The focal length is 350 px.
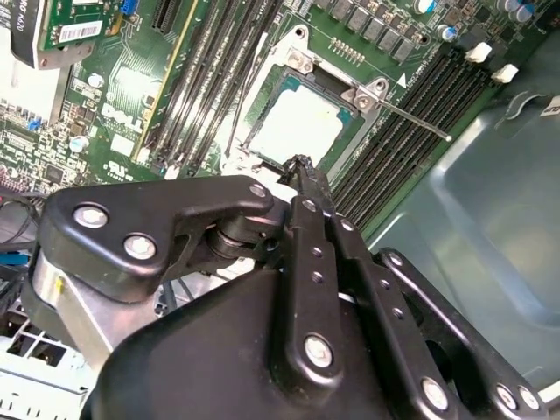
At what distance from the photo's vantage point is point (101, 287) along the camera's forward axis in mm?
69

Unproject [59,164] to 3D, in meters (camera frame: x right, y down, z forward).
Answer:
(-0.152, -0.029, 0.239)

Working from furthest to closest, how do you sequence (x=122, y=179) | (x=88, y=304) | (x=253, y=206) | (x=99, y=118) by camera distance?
(x=122, y=179) → (x=99, y=118) → (x=253, y=206) → (x=88, y=304)

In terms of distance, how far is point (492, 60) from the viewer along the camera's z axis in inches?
7.19

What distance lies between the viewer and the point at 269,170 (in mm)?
232

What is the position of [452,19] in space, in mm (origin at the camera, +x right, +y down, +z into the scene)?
(95, -102, 186)

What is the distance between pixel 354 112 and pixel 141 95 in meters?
0.13

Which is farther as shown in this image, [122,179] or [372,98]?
[122,179]

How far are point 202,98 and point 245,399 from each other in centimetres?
18.6

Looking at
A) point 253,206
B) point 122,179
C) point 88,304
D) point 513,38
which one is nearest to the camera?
point 88,304

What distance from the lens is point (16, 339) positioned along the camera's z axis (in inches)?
9.35

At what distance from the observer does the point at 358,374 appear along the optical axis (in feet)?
0.24

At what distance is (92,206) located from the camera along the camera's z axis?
0.07m

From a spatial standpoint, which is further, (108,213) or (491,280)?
(491,280)

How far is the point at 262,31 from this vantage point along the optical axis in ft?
0.63

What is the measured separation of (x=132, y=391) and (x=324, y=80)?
0.628ft

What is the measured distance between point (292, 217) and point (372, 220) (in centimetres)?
15.8

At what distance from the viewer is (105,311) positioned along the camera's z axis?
0.07m

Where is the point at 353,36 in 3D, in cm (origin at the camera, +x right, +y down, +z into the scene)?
(4.2, -9.6, 19.4)

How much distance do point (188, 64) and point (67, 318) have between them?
0.16 metres

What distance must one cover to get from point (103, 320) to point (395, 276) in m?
0.09

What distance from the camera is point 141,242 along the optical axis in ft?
0.24

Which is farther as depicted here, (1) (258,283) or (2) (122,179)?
(2) (122,179)
